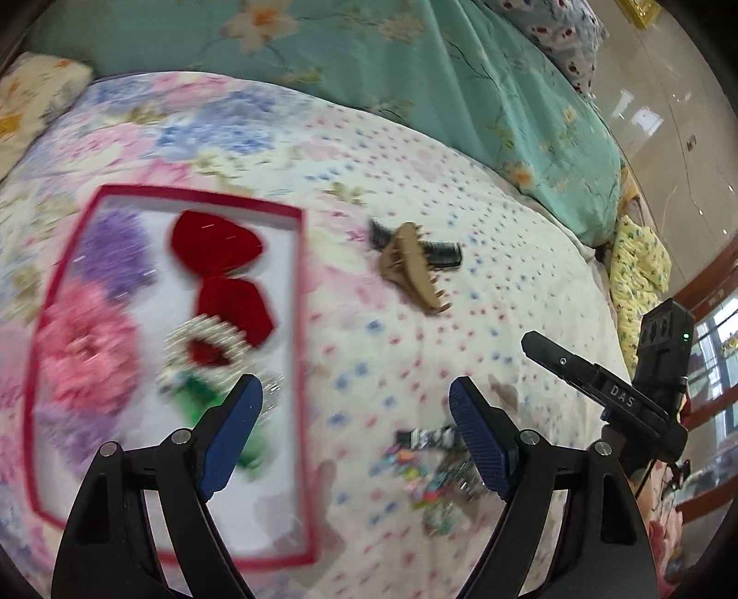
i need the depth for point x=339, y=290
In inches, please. roughly 10.2 inches
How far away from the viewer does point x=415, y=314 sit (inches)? roughly 11.6 inches
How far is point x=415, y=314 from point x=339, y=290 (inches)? roughly 3.4 inches
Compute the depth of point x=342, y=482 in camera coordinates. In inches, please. roughly 7.3 inches
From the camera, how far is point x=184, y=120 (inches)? roughly 10.7 inches
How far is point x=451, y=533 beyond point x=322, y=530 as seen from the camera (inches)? roughly 1.0 inches
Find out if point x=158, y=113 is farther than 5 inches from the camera yes
